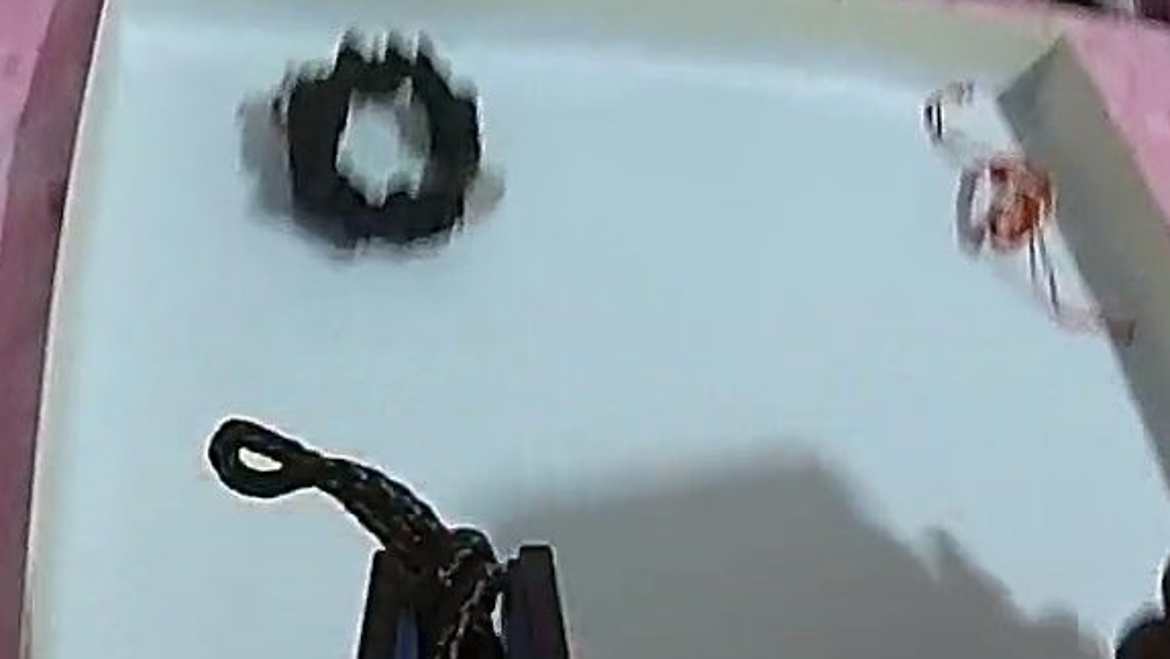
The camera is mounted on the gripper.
| the white tray at column 826, row 476 z-depth | 31.8 centimetres. |
| gripper opening for the black scrunchie at column 316, row 107 | 5.6 centimetres. |
| dist the white tray at column 826, row 476 to the black scrunchie at column 316, row 107 | 16.9 centimetres. |
